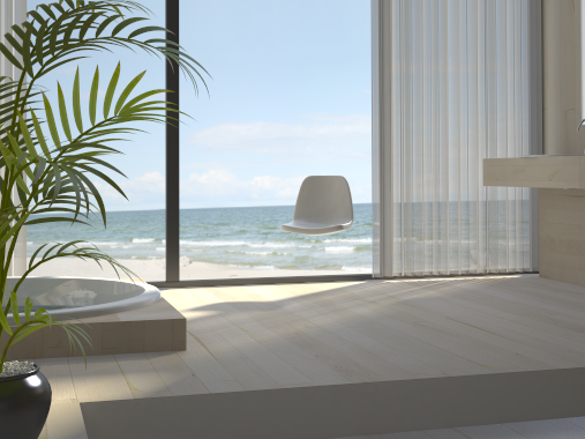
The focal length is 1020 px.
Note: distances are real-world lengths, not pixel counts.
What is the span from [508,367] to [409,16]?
10.9 ft

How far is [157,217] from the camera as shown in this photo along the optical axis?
16455 mm

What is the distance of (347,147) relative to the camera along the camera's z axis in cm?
1670

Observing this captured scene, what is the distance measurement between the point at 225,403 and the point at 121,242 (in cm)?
1331

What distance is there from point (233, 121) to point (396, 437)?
13.5 metres

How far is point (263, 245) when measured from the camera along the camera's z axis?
16.7 meters

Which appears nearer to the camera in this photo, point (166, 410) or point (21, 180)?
point (21, 180)

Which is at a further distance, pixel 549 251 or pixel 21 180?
pixel 549 251

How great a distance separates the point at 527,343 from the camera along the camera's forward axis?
13.5 feet

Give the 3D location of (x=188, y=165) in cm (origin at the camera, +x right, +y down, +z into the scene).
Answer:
(-166, -87, 1650)

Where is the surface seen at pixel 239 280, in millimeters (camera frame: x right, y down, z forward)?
(-322, 368, 6321)

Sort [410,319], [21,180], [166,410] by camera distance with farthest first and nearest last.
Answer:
[410,319], [166,410], [21,180]

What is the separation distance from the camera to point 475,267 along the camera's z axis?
6605 millimetres

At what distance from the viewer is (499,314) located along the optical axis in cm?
493

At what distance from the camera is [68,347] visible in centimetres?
395

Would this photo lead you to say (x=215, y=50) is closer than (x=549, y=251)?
No

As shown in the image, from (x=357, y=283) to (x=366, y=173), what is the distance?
10438 mm

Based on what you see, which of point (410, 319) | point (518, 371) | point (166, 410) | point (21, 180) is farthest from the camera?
point (410, 319)

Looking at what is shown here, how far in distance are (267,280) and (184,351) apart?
7.73 ft

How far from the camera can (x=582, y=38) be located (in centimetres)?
623

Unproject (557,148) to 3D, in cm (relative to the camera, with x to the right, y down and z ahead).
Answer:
(174, -46, 661)

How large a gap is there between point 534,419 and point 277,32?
13.6m

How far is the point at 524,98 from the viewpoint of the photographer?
6.67 metres
